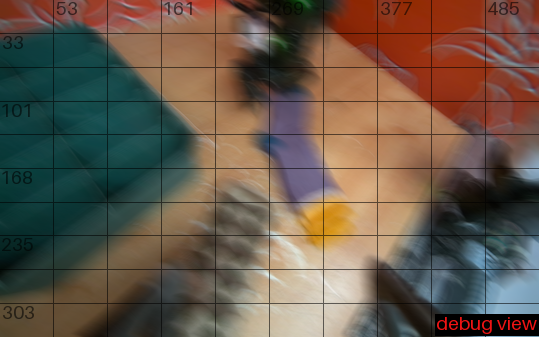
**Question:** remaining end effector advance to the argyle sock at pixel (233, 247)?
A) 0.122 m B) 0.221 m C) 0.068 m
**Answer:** A

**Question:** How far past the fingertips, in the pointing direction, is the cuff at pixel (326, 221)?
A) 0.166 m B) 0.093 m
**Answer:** A

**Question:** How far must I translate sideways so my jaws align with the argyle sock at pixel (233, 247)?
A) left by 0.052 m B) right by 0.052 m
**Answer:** A

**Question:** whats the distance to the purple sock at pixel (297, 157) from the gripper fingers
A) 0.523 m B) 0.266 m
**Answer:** B

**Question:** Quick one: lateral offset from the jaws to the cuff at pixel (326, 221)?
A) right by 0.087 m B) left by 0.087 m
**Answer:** A

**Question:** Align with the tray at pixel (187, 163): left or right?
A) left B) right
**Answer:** A

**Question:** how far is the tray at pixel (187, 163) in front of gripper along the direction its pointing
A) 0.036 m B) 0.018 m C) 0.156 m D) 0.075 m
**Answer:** C

